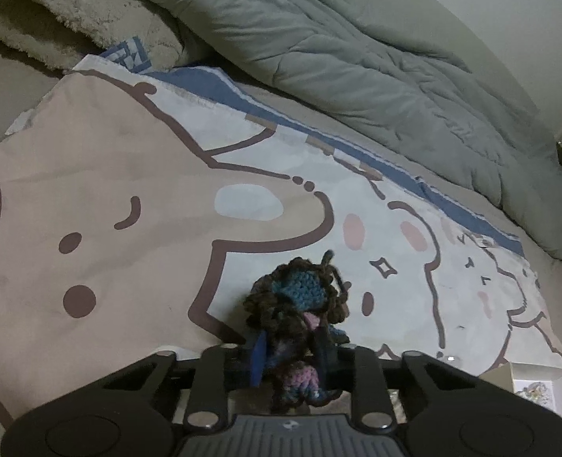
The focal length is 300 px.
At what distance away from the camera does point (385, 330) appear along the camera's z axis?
250 mm

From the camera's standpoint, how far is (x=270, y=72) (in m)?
0.458

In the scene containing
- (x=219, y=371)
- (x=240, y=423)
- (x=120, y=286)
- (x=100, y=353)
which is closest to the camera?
(x=240, y=423)

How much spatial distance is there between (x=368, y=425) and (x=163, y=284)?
0.586ft

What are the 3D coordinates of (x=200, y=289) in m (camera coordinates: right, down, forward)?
(-0.059, 0.044, 0.208)

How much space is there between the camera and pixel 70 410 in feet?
0.161

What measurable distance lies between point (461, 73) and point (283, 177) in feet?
2.855

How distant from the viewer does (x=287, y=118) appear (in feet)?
1.316

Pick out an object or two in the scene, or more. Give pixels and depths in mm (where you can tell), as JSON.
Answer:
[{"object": "fluffy beige throw", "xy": [73, 28]}, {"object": "cartoon-print blanket", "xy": [132, 174], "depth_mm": 243}, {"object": "grey duvet", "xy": [369, 76], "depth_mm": 504}, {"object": "white box", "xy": [534, 384]}]

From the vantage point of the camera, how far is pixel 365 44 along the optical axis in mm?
607

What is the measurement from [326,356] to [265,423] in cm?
5.3

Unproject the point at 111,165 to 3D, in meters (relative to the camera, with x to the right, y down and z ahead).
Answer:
(-0.155, -0.062, 0.236)

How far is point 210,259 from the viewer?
0.228 meters

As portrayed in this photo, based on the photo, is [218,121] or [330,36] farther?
[330,36]

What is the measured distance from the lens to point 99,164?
0.230 metres

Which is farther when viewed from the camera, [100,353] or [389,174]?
[389,174]

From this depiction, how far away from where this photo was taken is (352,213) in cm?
32.6

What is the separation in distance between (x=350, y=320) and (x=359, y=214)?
13.5cm
